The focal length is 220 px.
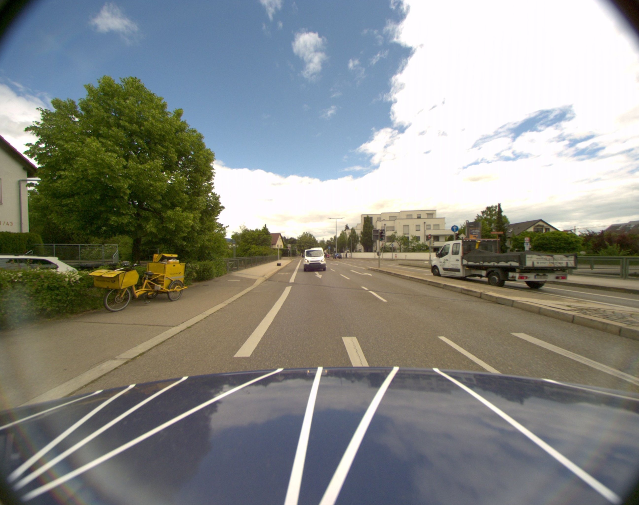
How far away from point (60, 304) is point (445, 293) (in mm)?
11249

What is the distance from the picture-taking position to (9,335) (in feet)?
13.8

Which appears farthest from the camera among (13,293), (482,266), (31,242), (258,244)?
(258,244)

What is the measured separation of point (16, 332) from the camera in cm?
443

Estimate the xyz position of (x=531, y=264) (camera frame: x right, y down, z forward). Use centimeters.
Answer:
(745, 43, 785)

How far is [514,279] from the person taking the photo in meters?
8.64

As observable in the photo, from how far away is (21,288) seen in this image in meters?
4.40

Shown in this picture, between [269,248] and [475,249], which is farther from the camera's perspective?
[269,248]

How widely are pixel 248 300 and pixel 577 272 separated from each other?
11.2 metres

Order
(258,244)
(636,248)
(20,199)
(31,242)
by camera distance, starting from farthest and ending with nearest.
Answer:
(258,244), (636,248), (20,199), (31,242)

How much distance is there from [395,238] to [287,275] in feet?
141

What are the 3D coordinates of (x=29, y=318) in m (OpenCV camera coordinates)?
(-5.70, 1.30, 4.43)

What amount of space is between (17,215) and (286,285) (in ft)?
52.9

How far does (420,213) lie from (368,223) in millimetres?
13246

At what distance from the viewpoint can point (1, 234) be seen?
1250cm

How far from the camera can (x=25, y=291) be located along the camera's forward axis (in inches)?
174

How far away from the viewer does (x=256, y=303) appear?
7.81 m

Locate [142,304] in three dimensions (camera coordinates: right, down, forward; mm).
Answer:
(-5111, 1506, 6483)

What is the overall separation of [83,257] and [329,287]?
2067 centimetres

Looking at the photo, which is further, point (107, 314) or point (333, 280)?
point (333, 280)

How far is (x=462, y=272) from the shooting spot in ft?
37.9

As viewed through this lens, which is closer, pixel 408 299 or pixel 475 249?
pixel 408 299

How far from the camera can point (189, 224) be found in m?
8.52
